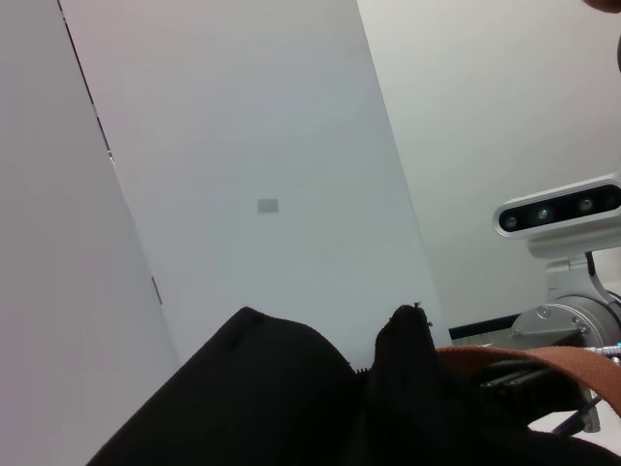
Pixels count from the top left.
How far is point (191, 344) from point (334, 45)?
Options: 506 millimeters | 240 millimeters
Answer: 506 millimeters
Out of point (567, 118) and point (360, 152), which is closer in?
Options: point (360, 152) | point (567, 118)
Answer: point (360, 152)
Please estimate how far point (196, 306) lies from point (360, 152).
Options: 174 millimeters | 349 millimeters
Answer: 349 millimeters
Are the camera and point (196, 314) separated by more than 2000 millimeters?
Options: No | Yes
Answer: No
